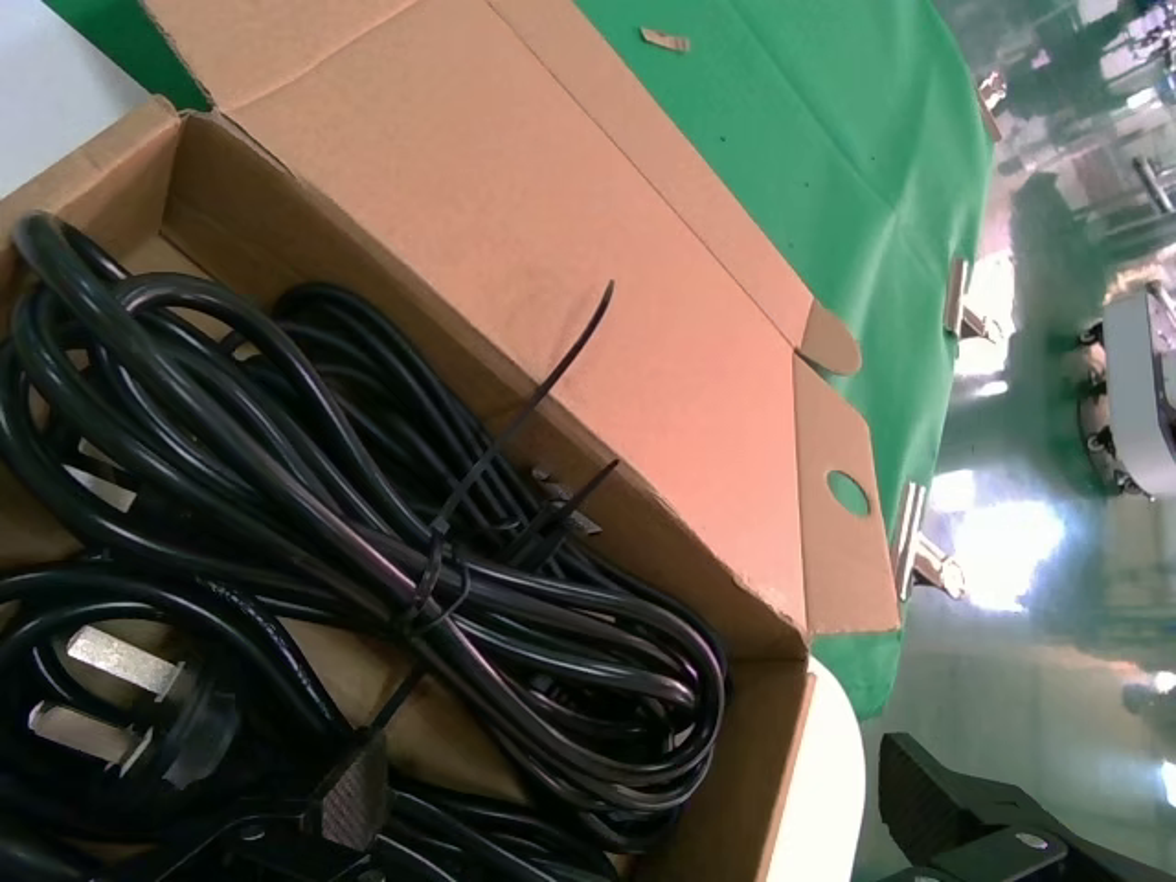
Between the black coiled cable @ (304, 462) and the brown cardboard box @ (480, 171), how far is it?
Approx. 124 mm
